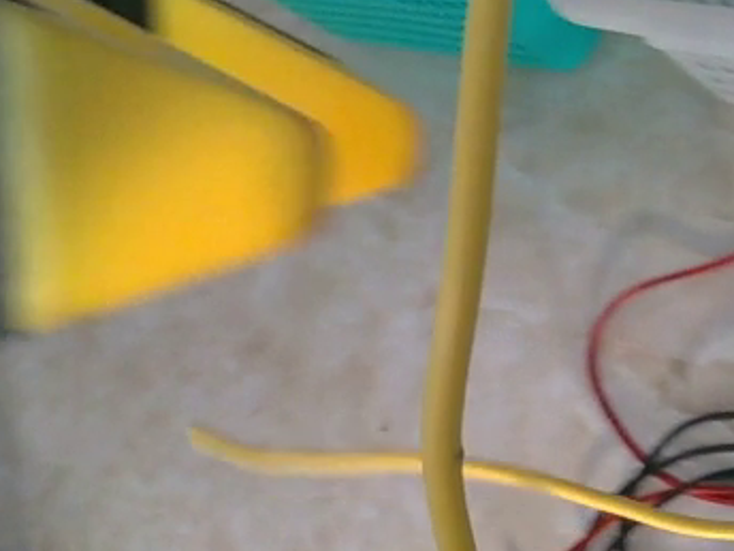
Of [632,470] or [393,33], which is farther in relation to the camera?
[393,33]

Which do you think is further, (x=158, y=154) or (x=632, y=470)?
(x=632, y=470)

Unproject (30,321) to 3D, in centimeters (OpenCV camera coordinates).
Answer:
(-3.7, 0.5, 9.8)

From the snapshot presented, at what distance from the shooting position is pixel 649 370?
0.332 meters

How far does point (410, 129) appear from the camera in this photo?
180mm

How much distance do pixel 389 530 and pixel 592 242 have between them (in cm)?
16.0

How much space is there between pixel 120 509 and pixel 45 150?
1.421ft

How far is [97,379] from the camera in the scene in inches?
21.83

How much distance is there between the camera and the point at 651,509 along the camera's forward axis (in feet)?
0.961

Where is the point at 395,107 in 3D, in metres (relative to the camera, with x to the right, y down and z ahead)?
(0.006, -0.034, 0.180)

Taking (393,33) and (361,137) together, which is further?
(393,33)

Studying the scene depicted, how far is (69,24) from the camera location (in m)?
0.096

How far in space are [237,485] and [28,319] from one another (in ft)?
1.183

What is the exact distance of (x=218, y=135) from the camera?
0.331 ft

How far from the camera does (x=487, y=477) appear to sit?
35.4 centimetres

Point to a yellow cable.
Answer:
(449, 376)

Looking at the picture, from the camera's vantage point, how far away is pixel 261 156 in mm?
104

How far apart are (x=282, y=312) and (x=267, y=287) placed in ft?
0.078
